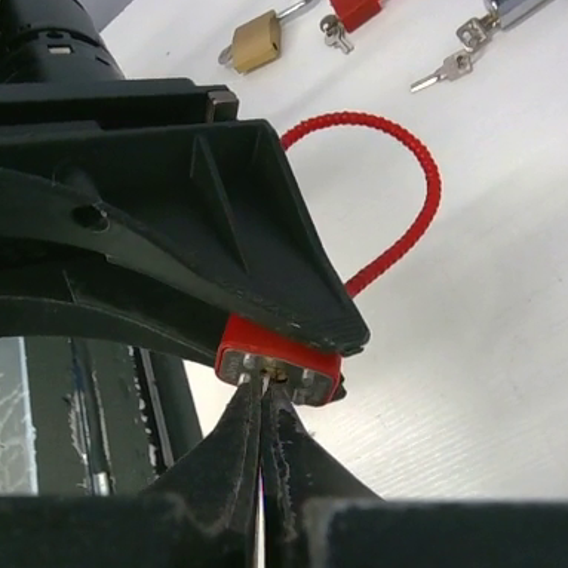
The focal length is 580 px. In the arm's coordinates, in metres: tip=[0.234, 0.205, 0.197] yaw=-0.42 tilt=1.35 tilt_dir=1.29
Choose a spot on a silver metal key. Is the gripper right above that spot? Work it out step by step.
Silver metal key: at (457, 65)
Where the gripper would land: (464, 493)
Offset right in the picture ≈ 0.037 m
Offset up in the picture ≈ 0.268 m
Picture right, in the arm's axes = (cos(yaw), sin(yaw)) = (cos(-0.42), sin(-0.42)) = (0.913, -0.408)
Picture up, in the arm's axes = (-sin(yaw), cos(yaw)) = (0.408, 0.913)
Move = offset right × picture right + offset up × picture up = 0.037 × (0.913, -0.408) + 0.268 × (0.408, 0.913) = (0.143, 0.230) m
New position = tip + move = (0.234, 0.205) + (0.143, 0.230) = (0.377, 0.435) m
Distance to move = √(0.143² + 0.230²) = 0.271 m
Lined up (within 0.02 m)? 0.271 ≥ 0.02, so no
